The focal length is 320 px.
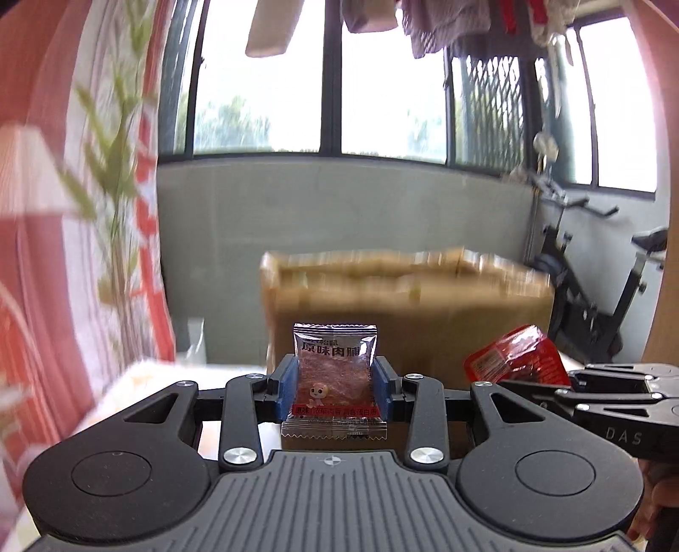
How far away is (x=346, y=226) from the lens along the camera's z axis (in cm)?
155.1

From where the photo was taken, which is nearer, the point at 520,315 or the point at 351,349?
the point at 351,349

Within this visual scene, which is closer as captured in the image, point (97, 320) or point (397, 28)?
point (97, 320)

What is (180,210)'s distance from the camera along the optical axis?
1342 millimetres

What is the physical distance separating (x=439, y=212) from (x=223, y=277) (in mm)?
1189

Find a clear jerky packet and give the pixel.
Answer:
(335, 374)

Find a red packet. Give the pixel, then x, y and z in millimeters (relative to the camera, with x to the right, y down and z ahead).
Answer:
(515, 361), at (124, 50, 187)

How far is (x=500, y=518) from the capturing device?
0.039 metres

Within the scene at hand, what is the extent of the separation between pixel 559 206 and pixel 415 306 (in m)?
1.428

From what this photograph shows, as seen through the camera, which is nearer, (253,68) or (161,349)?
(161,349)

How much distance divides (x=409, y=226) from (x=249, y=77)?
1.180 m

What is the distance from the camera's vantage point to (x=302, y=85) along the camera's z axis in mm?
1444

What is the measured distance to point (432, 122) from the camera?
165.0 centimetres

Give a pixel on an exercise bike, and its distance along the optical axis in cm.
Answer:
(584,327), 116.5 cm

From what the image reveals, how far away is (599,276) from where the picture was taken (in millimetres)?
1298

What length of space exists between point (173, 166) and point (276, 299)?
4.545 ft

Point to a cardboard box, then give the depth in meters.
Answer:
[407,306], 0.263 meters

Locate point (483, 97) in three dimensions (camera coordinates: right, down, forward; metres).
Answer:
(1.054, -1.334, 1.752)

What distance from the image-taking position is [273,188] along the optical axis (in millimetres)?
1423

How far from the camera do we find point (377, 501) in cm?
4.7

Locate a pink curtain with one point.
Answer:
(25, 276)

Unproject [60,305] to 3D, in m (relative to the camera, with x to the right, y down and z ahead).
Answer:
(-0.416, 0.027, 0.350)
